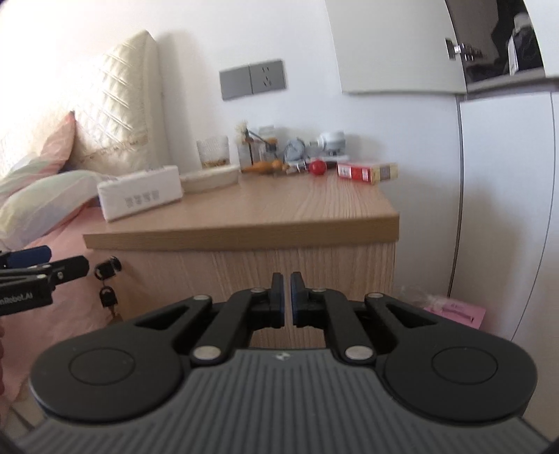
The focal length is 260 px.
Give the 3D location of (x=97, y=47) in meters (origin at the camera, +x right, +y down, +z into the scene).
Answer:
(-0.695, -0.629, 0.624)

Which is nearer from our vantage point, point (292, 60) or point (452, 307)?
point (452, 307)

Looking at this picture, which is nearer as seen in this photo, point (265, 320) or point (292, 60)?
point (265, 320)

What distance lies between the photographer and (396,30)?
1.630ft

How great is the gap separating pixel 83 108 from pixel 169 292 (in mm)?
691

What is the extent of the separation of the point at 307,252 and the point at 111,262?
265 mm

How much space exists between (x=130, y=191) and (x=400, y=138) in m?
0.62

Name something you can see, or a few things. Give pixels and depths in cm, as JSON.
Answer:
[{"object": "red ball", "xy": [319, 168], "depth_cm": 44.6}, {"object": "pink box", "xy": [454, 311], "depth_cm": 49.0}, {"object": "white tissue pack", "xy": [140, 197], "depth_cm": 35.5}, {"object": "wooden nightstand", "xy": [280, 210], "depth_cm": 27.2}, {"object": "black key", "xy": [107, 276], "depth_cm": 28.9}, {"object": "red box", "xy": [367, 173], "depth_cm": 33.7}]

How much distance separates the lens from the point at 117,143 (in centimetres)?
57.8

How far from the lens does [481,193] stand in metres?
0.51

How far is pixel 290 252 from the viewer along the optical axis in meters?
0.24

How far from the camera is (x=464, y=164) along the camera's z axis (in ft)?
1.90

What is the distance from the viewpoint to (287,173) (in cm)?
50.2

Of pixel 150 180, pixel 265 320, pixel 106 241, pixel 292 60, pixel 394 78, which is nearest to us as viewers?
pixel 265 320

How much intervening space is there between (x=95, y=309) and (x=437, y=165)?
2.791ft

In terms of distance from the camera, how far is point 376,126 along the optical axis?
0.62m

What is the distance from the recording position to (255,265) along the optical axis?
25.9 cm

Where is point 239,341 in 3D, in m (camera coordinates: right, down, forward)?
(-0.013, 0.036, 0.068)
